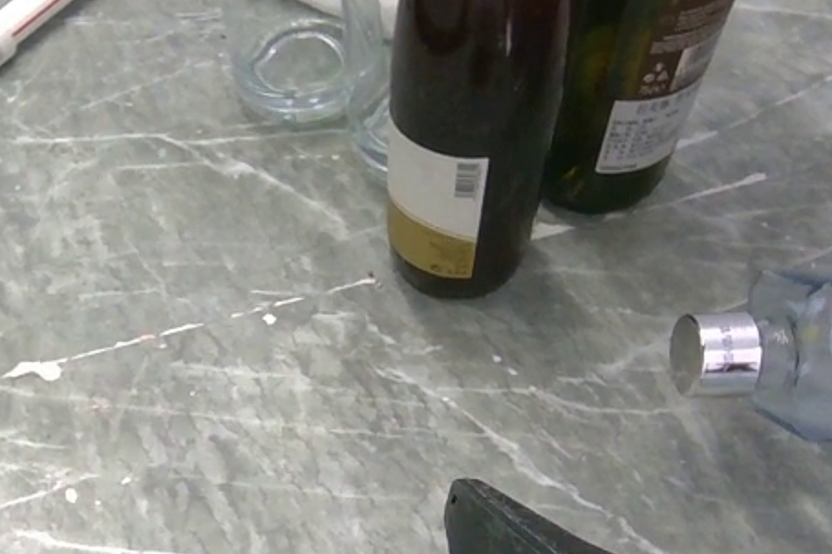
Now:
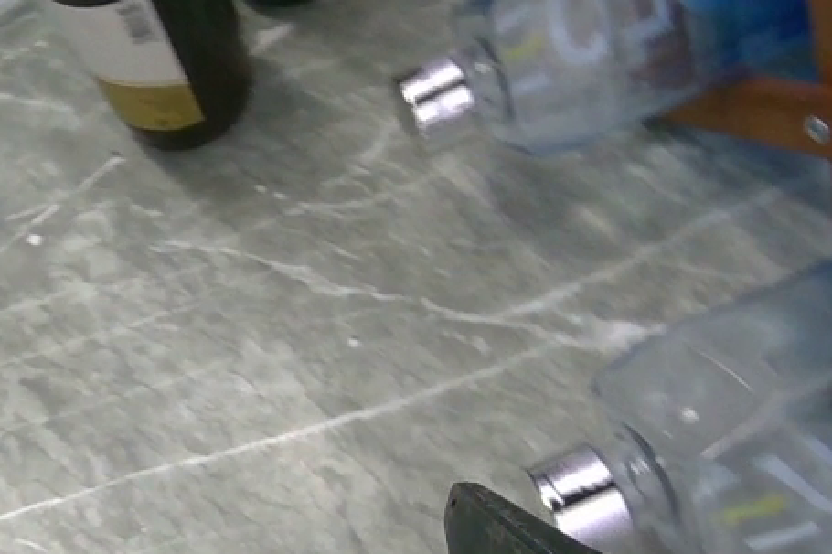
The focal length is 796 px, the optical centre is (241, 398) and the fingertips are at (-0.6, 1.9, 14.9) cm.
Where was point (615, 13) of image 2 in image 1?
out of view
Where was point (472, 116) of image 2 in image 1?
[755, 377]
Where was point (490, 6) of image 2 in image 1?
[817, 289]
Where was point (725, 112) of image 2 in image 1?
out of view
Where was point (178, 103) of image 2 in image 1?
[459, 256]
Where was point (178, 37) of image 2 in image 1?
[488, 203]
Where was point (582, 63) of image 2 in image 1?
out of view
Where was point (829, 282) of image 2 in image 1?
out of view
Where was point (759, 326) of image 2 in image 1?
out of view
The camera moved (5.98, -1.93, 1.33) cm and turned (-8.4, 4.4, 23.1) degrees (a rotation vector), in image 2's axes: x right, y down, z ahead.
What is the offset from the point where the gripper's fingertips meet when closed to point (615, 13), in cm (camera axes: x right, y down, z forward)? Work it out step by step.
Same point in image 1: out of view, so can't triangulate
Estimated depth ≈ 26.7 cm
Right of the camera ≈ 12.7 cm
Down from the camera ≈ -13.1 cm
Offset = (right, down, depth) - fingertips = (12.7, -13.1, 26.7) - (-0.6, 1.9, 14.9) = (13.3, -15.0, 11.8) cm
Between the fingers? no
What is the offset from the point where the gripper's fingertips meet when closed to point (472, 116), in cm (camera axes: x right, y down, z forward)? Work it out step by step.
Same point in image 1: (755, 377)
Lens distortion: small
Without the rotation = (755, 377) rotated by (8.4, -4.4, -23.1) degrees = (618, 78)
Parallax in x = 618 - 472 = 146 px
Pixels from centre = 618 - 241 = 377 px
Depth = (focal length * move right - pixels from centre * move ahead) / parallax = (796 * 5.98 - 377 * 1.33) / 146 = (4760.08 - 501.41) / 146 = 4258.67 / 146 = 29.2 cm
Right of the camera = (x - centre x) * depth / focal length = (472 - 241) * 29.2 / 796 = 8.5 cm
Down from the camera = (y - centre y) * depth / focal length = (116 - 398) * 29.2 / 796 = -10.3 cm
Offset = (right, down, depth) - fingertips = (8.5, -10.3, 29.2) - (-0.6, 1.9, 14.9) = (9.1, -12.2, 14.3) cm
Between the fingers? no
